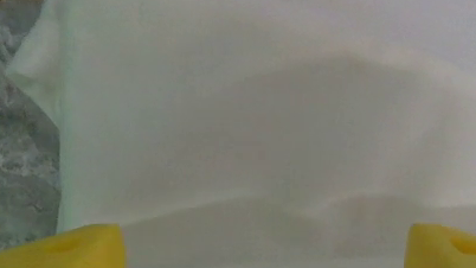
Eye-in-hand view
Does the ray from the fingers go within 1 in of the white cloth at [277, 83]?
Yes

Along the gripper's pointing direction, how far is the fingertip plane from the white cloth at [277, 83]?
Approximately 0.050 m

